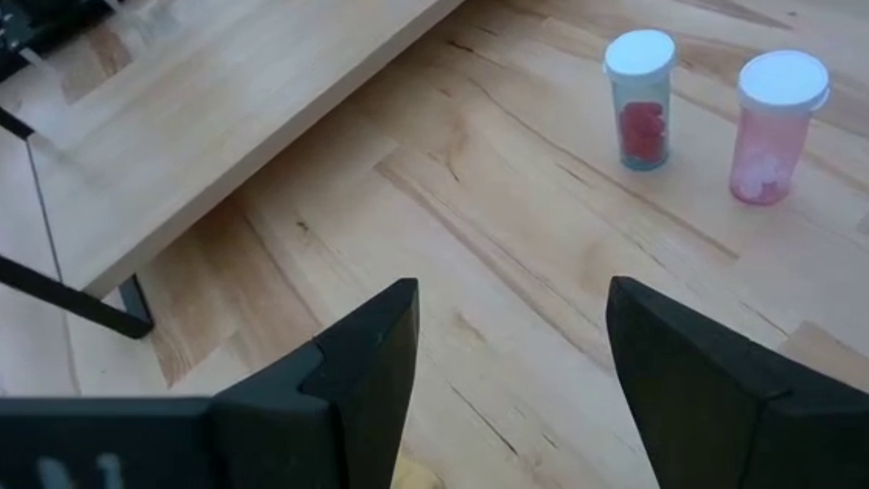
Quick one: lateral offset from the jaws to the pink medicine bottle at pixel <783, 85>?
From here, 9.6 centimetres right.
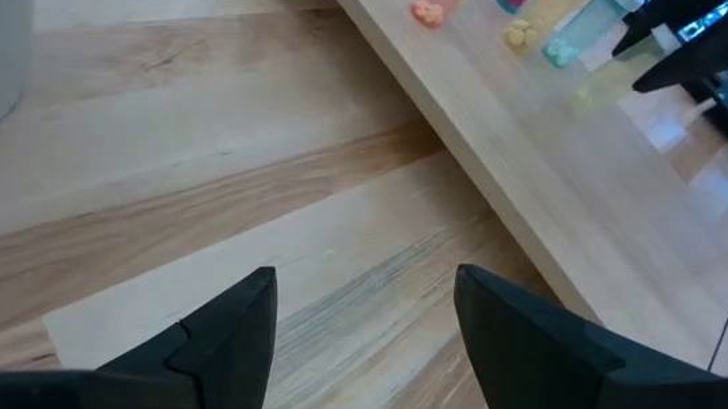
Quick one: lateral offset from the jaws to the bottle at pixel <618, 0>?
From here, 18.0 centimetres right.
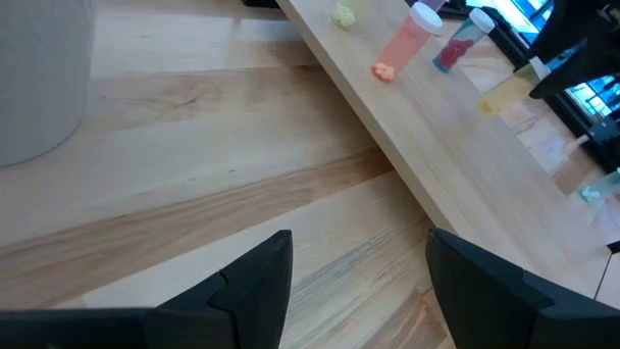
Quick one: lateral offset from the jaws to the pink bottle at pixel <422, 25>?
From here, 5.9 centimetres right.
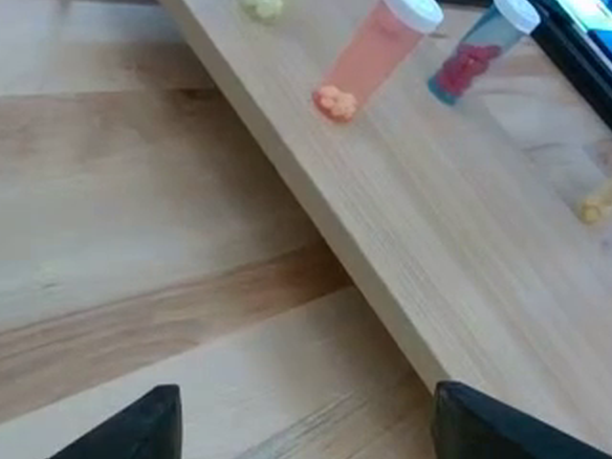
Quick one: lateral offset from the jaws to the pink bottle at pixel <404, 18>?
From here, 5.2 centimetres right.
